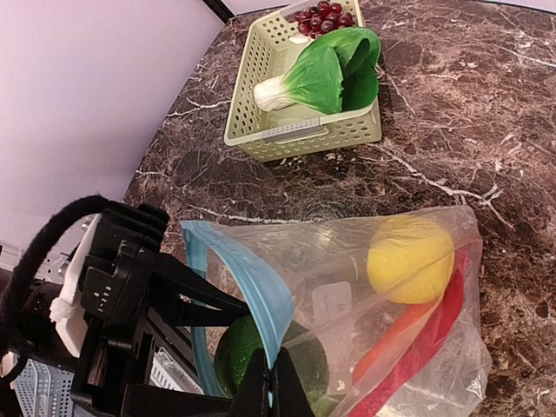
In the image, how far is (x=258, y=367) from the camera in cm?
7.8

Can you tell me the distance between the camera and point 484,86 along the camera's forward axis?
305 mm

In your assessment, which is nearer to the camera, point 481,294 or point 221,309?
point 221,309

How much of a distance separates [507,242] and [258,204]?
337mm

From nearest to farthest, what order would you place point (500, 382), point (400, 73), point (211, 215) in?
point (500, 382) < point (400, 73) < point (211, 215)

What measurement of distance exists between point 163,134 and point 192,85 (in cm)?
14.4

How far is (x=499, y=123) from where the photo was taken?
28.3 cm

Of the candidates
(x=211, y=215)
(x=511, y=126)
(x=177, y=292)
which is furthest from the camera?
(x=211, y=215)

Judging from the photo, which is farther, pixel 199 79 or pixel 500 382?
pixel 199 79

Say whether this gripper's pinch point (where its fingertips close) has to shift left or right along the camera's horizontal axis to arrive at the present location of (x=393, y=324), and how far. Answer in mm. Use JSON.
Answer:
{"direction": "right", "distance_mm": 102}

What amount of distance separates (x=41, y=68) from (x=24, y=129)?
142 mm

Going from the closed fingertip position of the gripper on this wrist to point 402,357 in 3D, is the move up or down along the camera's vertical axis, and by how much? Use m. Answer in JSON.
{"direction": "down", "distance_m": 0.071}

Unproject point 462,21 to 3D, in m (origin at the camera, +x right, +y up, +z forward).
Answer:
(0.315, 0.306, 0.348)

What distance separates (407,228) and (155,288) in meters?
0.20

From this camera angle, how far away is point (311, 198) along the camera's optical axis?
39.8 cm

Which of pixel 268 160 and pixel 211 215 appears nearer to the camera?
pixel 268 160

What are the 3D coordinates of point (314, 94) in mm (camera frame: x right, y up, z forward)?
(50, 131, 322)

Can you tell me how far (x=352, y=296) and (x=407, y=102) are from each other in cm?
28.6

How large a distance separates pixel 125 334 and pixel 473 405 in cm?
30.7

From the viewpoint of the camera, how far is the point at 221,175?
507 mm

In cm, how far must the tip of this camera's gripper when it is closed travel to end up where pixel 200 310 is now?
12.2

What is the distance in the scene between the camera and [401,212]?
325mm

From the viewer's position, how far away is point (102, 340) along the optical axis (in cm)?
13.5

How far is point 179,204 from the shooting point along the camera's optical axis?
545mm

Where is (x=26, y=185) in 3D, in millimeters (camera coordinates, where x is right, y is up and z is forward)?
(-555, 53, 519)

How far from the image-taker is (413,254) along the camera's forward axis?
214mm

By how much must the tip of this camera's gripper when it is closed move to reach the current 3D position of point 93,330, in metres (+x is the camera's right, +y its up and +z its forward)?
(-0.098, -0.015, 0.042)
